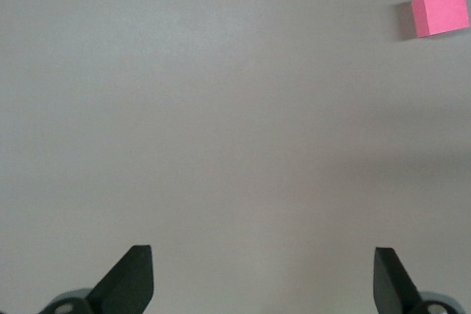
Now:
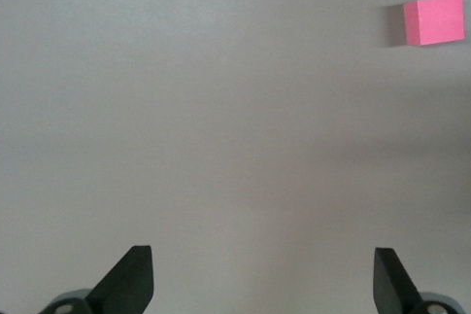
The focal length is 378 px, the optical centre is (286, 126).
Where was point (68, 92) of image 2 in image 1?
[112, 103]
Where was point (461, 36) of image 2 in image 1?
[467, 24]
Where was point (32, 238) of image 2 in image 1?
[82, 241]
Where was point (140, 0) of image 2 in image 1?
[174, 15]
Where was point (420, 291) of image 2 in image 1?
on the gripper
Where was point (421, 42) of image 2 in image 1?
[430, 32]
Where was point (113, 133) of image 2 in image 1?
[153, 138]
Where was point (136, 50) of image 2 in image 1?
[172, 60]
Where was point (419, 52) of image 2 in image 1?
[428, 44]
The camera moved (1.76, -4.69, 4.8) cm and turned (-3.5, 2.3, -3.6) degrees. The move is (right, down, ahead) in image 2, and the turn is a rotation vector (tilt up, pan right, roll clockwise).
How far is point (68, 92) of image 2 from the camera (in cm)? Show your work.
In image 1: (112, 103)
Lens distortion: small
With the camera's turn undone = (112, 103) rotated by (3.5, -2.3, 3.6) degrees = (95, 67)
Shift in x = 95 - 68 = 27 px
Pixels from centre = 95 - 286 = -191 px
Depth = (focal length * move right - pixels from centre * move ahead) / shift = (378 * 1.76 - (-191) * 4.8) / 27 = (665.28 - (-916.8)) / 27 = 1582.08 / 27 = 58.6 cm
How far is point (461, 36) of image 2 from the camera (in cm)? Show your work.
In image 1: (467, 24)
Lens distortion: small
With the camera's turn undone = (467, 24) rotated by (3.5, -2.3, 3.6) degrees = (458, 12)
Shift in y = 12 - 36 = -24 px
Pixels from centre = 12 - 126 = -114 px
Depth = (focal length * move down - pixels from centre * move ahead) / shift = (378 * (-4.69) - (-114) * 4.8) / (-24) = (-1772.82 - (-547.2)) / (-24) = -1225.62 / (-24) = 51.1 cm
